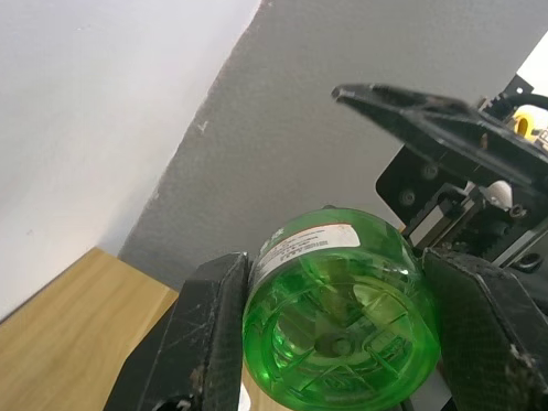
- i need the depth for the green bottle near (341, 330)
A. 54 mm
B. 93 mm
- B
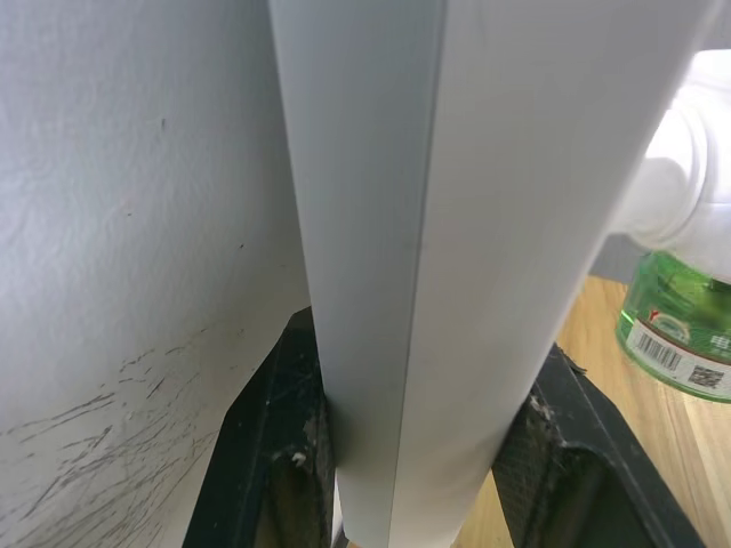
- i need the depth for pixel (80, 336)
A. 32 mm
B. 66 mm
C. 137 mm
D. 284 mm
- B
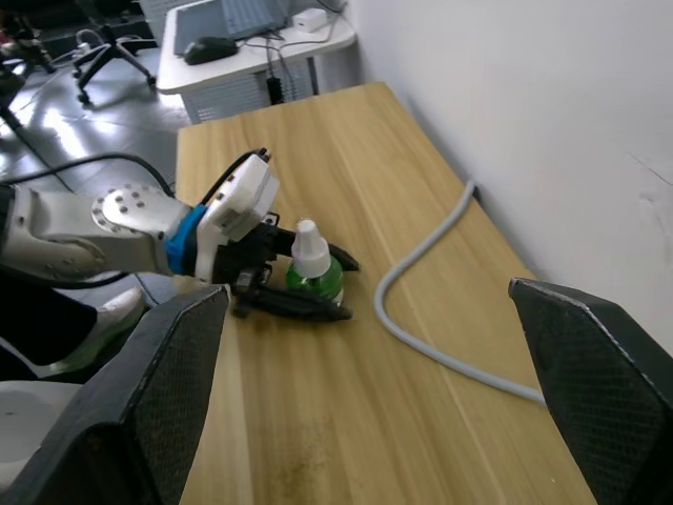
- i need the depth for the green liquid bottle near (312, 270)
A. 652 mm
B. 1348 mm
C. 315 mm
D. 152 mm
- C
